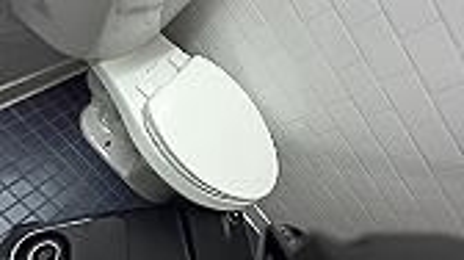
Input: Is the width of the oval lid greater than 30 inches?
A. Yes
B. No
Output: B. No
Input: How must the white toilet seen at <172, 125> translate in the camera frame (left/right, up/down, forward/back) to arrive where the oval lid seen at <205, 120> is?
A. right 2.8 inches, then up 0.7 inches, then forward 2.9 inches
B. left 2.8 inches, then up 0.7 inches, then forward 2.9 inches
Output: A. right 2.8 inches, then up 0.7 inches, then forward 2.9 inches
